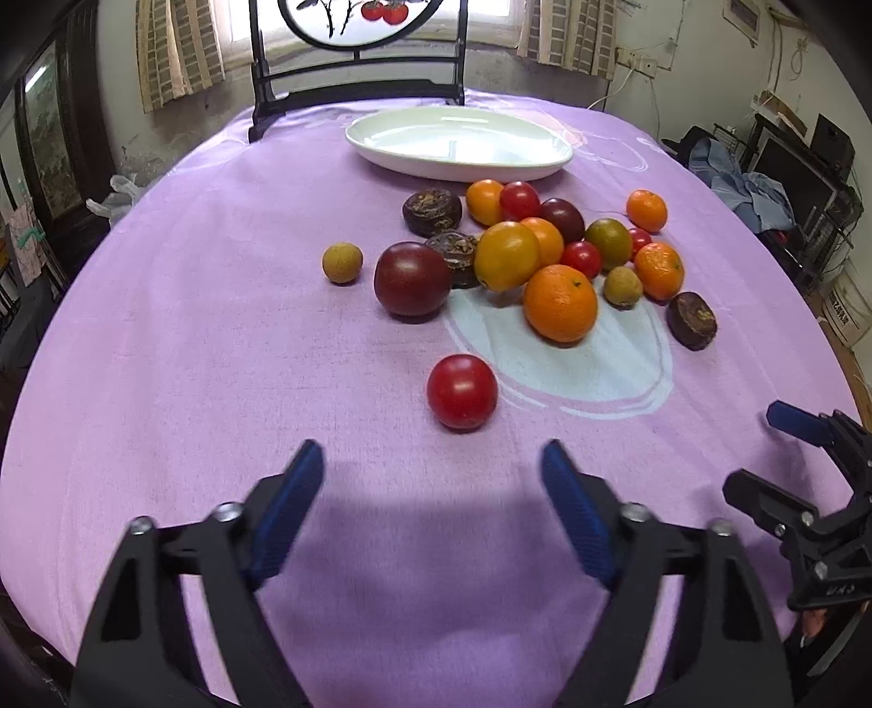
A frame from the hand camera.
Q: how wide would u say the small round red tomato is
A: ~0.030 meters
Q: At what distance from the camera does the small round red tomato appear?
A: ~0.133 meters
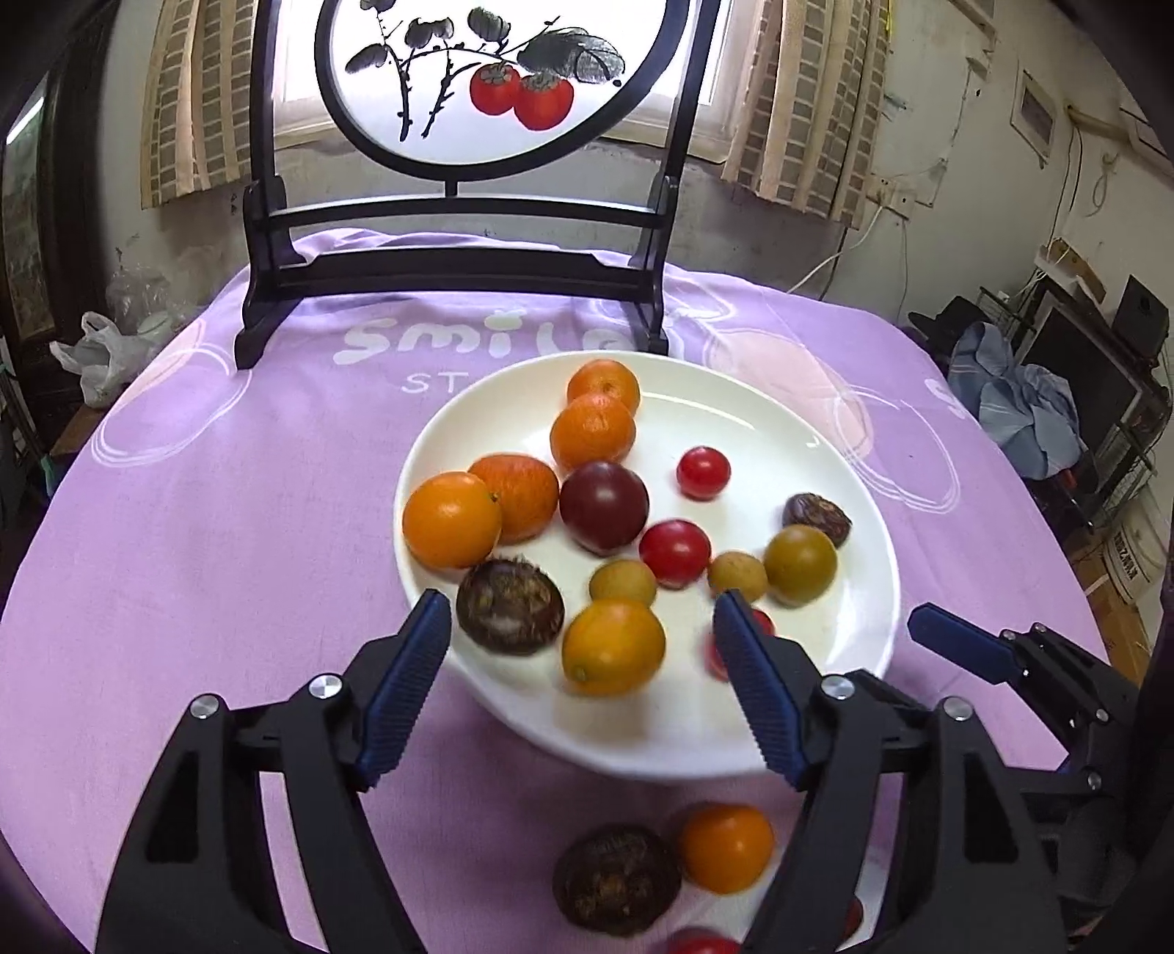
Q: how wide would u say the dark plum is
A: ~0.040 meters
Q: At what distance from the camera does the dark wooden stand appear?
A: ~0.340 meters
